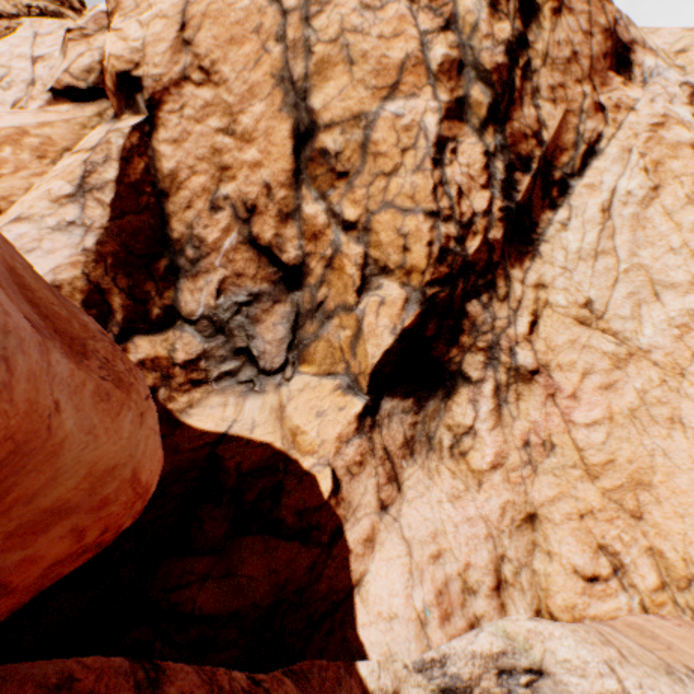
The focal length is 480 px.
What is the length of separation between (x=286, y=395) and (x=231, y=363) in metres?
2.71

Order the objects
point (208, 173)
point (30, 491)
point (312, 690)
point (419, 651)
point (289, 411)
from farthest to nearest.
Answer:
point (208, 173) → point (289, 411) → point (419, 651) → point (312, 690) → point (30, 491)

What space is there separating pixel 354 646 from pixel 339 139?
1373 cm

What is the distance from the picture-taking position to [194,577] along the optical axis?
1085 cm

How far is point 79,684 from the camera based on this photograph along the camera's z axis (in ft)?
21.0

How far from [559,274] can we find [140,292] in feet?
45.5

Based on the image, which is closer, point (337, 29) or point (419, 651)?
point (419, 651)

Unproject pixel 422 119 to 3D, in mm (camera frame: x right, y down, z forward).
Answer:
(2216, -6683, 14397)

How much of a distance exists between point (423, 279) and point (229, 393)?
7430 mm

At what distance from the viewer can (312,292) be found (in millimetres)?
15669

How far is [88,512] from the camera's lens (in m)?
5.96

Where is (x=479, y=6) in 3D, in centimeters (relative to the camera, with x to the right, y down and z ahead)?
(402, -1032, 1494)

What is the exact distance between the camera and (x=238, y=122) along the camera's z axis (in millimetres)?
16022

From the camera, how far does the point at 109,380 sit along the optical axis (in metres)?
5.87

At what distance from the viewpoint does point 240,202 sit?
16163 mm

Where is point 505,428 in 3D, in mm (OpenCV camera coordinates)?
(4817, 2495, 14685)

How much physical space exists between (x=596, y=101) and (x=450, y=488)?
14.3 meters

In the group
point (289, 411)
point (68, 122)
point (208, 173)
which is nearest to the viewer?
point (289, 411)

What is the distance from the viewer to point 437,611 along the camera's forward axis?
11.5 metres

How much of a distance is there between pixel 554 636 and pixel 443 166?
12.3 meters

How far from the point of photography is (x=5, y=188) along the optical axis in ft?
55.5

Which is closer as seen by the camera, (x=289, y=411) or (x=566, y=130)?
(x=289, y=411)

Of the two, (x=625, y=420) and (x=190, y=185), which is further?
(x=190, y=185)
